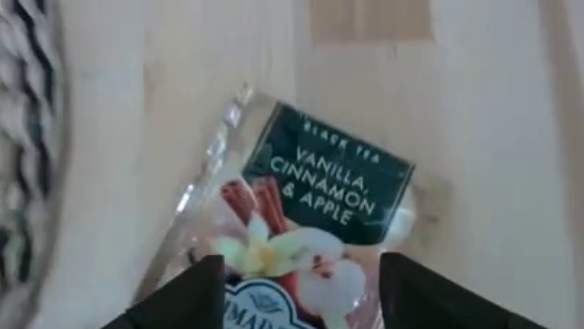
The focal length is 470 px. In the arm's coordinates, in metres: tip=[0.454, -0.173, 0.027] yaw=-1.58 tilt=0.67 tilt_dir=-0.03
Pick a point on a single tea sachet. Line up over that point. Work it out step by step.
Single tea sachet: pixel (296, 257)
Where the gripper would land: (299, 287)
Gap right in the image ≈ 0.000 m
Gap up in the image ≈ 0.008 m
Image right, in the arm's axes = (cos(yaw), sin(yaw)) = (cos(-1.58), sin(-1.58)) = (-0.009, -1.000)
Image up, in the arm's axes = (-sin(yaw), cos(yaw)) = (1.000, -0.009)
Move = gap right × image right + gap up × image up = 0.000 × (-0.009, -1.000) + 0.008 × (1.000, -0.009) = (0.008, 0.000) m
Goal = tip + move = (0.454, -0.173) + (0.008, 0.000) = (0.462, -0.173) m
Length of the move = √(0.008² + 0.000²) = 0.008 m
Lined up to begin with (within 0.02 m)? 0.008 < 0.02, so yes
